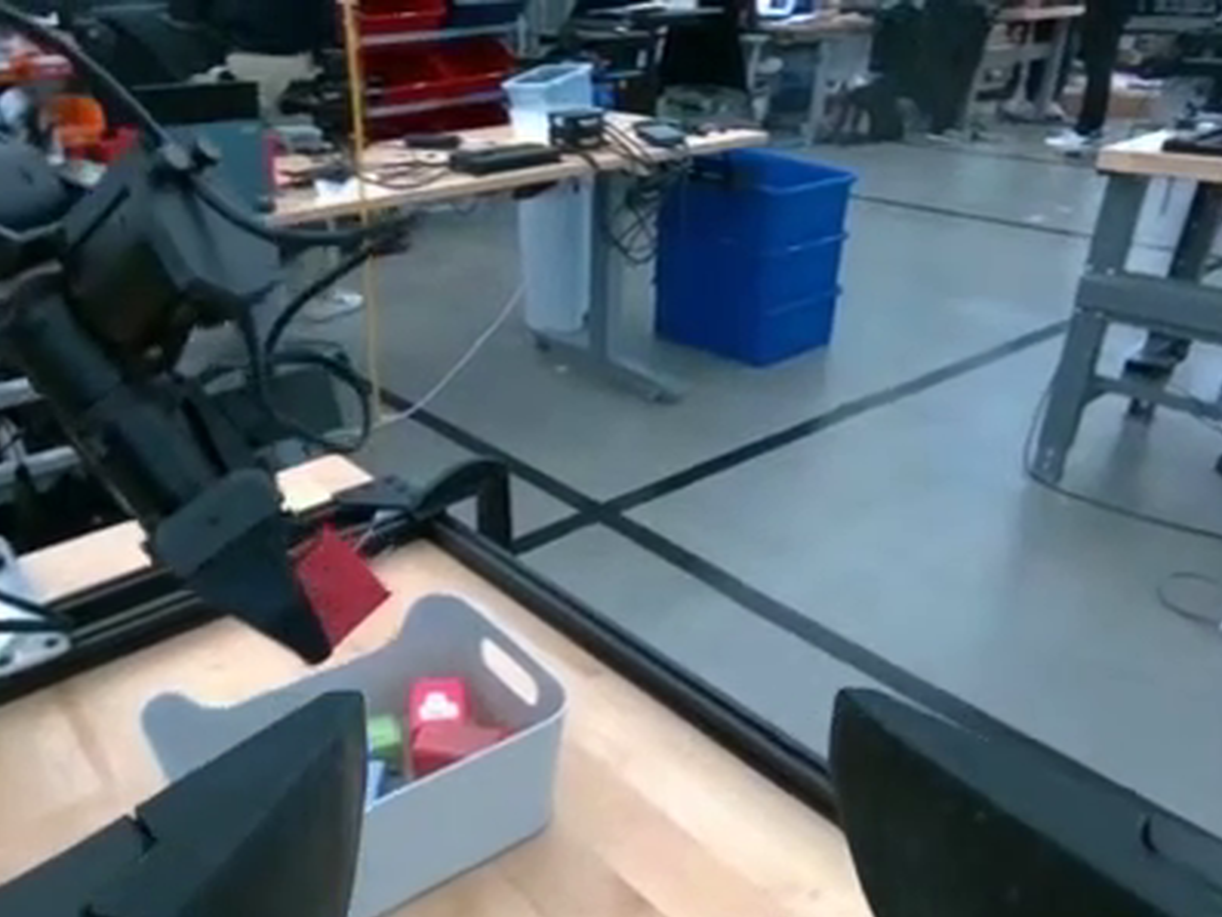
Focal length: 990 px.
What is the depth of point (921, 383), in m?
3.221
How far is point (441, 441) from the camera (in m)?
2.979
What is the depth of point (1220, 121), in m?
2.187
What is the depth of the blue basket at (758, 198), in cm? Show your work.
True size ~ 55.3 cm
Edges: (684, 183), (844, 215)
Size in pixels = sqrt((844 - 684)**2 + (215 - 183)**2) = 163 px
Distance from the camera = focal length * true size / size in pixels = 990 * 55.3 / 163 = 335.9 cm
